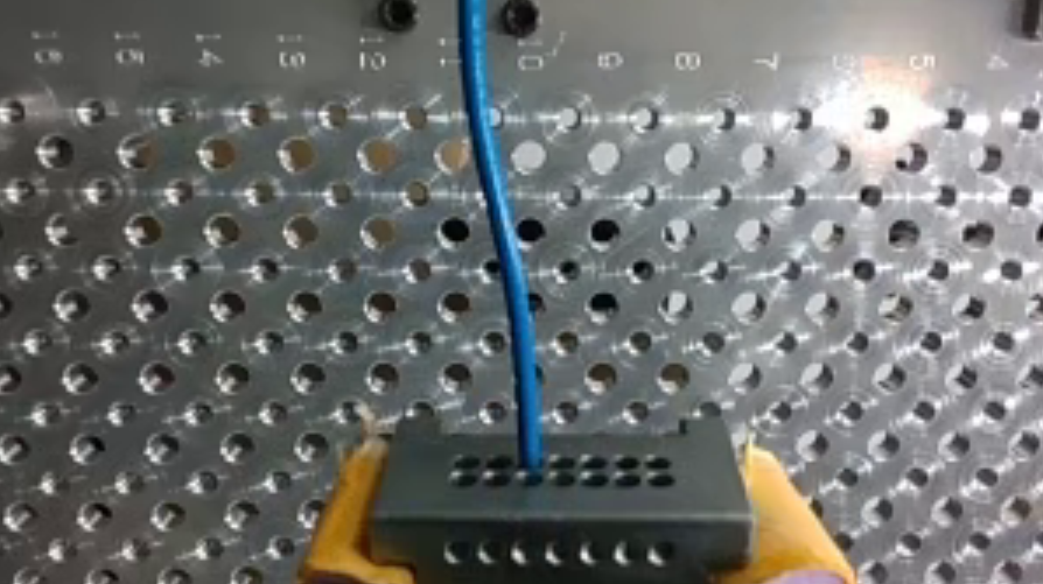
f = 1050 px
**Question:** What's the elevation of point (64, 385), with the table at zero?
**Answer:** ~0 millimetres.

